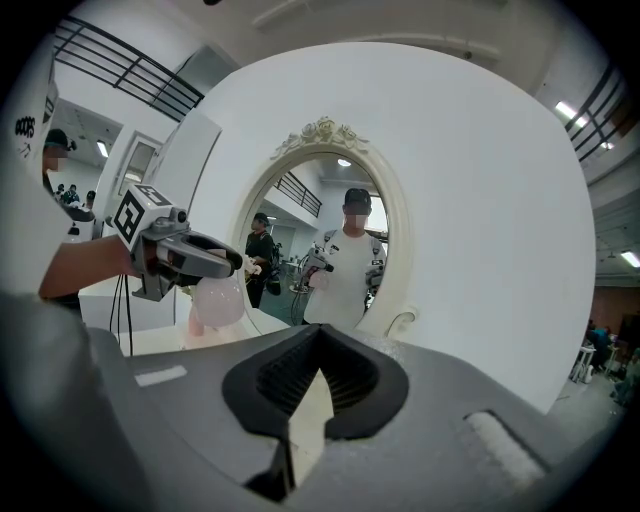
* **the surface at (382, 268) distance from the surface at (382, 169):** 0.209 m
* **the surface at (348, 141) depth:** 0.317 m
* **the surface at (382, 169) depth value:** 0.285 m
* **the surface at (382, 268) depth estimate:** 0.281 m
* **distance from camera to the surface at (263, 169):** 0.424 m
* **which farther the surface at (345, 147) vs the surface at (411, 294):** The surface at (345, 147)
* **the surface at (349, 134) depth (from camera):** 0.312 m
